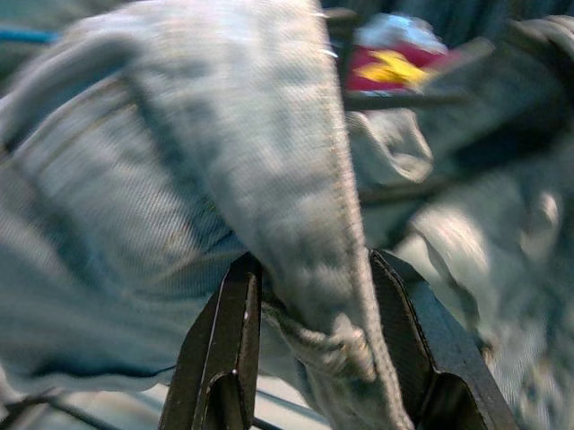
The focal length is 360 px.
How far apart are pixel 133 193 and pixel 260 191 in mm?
34

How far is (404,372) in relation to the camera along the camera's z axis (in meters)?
0.07

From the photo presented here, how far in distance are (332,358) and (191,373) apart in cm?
2.9

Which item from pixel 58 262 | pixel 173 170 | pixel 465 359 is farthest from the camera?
pixel 58 262

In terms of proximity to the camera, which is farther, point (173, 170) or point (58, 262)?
point (58, 262)

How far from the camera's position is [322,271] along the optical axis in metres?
0.08

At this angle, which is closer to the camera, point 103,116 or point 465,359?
point 465,359

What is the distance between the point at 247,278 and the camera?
0.10 meters

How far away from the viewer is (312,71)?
0.249ft

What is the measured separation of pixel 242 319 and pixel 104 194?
0.05m

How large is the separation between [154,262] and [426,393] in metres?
0.07

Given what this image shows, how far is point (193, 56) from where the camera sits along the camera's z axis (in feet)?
0.28

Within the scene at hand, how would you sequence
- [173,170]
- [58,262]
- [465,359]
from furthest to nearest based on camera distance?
[58,262] → [173,170] → [465,359]

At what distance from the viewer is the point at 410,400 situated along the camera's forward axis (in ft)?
0.22

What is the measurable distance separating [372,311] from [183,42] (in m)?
0.07

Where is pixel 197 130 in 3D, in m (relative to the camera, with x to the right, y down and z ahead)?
(-0.020, -0.018, 0.082)

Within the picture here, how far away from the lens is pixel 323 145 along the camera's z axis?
8.0 cm

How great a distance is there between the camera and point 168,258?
98 millimetres

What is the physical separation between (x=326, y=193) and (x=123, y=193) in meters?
0.06

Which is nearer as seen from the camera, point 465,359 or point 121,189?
point 465,359

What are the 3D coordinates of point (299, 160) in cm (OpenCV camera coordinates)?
(0.3, -1.1, 8.2)

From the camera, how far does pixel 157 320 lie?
11.6cm

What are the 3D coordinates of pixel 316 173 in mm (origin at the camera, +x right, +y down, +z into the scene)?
(7, -8, 80)
